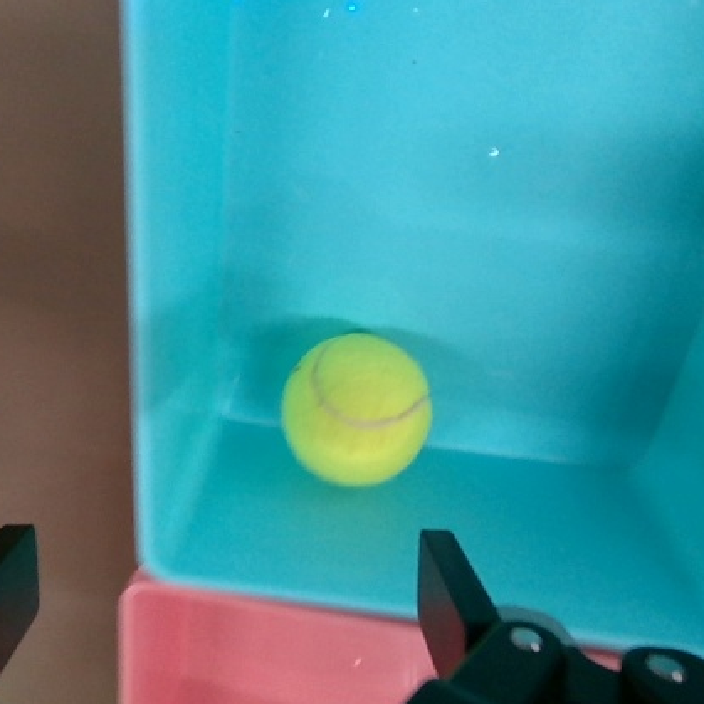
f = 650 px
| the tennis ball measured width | 6.9 centimeters |
